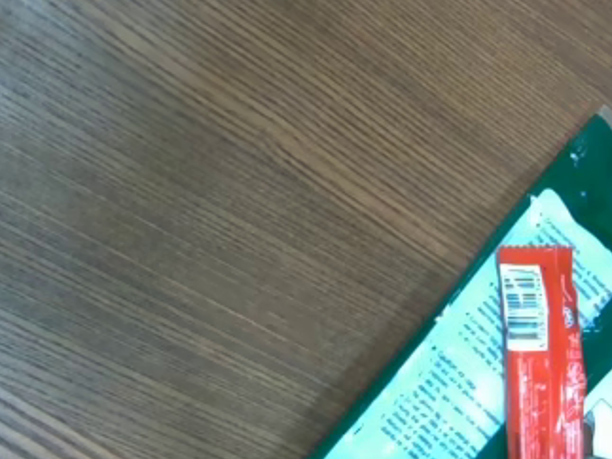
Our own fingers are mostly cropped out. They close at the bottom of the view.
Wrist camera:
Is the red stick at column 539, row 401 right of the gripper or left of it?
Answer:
right
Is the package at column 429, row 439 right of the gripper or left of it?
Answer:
right
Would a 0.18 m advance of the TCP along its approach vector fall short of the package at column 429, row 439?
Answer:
no
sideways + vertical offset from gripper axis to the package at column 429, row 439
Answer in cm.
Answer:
4.3 cm right, 10.2 cm down
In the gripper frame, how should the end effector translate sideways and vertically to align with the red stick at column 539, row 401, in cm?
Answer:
8.3 cm right, 8.6 cm down
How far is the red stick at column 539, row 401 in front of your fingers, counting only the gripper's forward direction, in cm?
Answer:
10.7 cm
